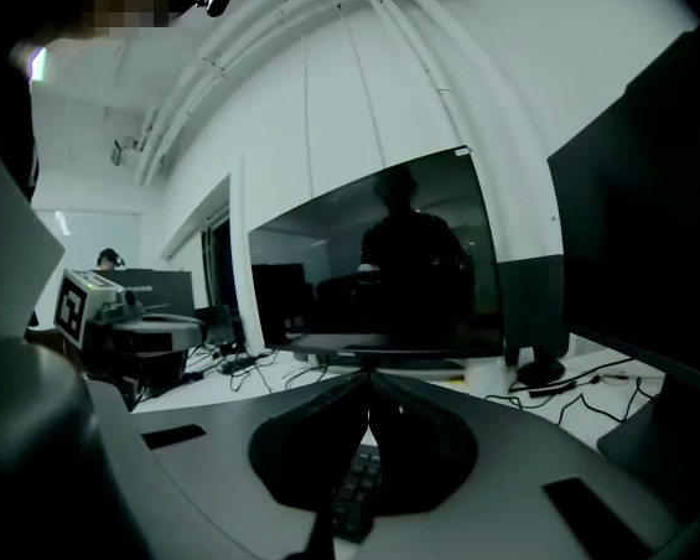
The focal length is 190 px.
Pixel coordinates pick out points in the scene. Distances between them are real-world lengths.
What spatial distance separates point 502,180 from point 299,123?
2.830ft

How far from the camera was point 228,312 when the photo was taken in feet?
2.804

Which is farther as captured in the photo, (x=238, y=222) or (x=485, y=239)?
(x=238, y=222)

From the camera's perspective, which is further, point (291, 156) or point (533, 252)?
point (291, 156)

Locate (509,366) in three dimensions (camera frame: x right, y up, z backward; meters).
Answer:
(0.357, -0.197, -0.314)

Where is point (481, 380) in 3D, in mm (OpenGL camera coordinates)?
(230, -181, -262)

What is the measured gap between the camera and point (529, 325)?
11.32 inches

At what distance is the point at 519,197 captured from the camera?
35.2cm

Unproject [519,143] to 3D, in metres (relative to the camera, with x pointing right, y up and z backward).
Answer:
(0.440, 0.372, -0.315)

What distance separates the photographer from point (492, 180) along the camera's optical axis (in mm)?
381

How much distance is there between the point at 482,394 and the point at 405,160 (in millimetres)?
652

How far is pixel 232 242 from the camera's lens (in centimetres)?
92.6

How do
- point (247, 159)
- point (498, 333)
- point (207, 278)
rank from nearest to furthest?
point (498, 333) < point (247, 159) < point (207, 278)

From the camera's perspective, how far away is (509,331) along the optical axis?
31.1cm

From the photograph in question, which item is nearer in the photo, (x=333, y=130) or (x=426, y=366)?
(x=426, y=366)

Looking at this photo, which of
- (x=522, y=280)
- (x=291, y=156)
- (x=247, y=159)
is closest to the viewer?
(x=522, y=280)

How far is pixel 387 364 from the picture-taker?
0.467 meters

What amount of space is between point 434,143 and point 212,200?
4.751 feet

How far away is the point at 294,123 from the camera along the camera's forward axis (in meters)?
0.732

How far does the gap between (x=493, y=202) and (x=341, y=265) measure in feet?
1.378

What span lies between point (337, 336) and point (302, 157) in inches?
28.82

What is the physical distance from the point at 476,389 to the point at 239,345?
0.893 metres

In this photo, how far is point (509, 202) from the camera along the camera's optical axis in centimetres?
36.4
